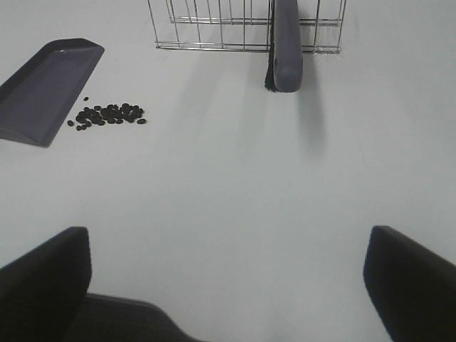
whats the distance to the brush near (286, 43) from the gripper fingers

It measures 28cm.

